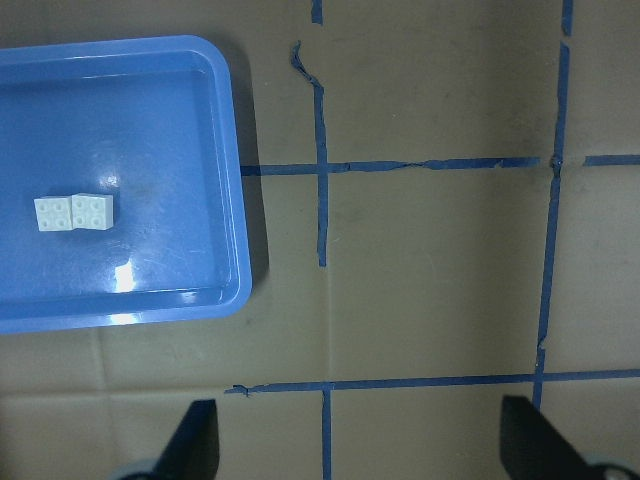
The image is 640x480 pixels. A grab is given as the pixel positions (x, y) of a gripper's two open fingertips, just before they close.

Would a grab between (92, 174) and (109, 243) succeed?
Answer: Yes

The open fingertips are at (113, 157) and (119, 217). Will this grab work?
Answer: No

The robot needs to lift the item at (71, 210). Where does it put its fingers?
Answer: [[75, 182], [82, 236]]

